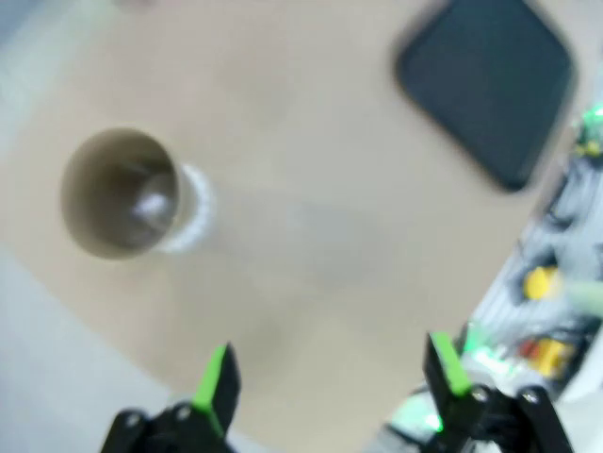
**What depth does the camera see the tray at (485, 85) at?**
0.389 meters

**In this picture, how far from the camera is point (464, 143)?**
0.384 meters

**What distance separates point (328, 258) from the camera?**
0.370 meters

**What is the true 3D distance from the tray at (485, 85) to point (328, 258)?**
0.315 meters

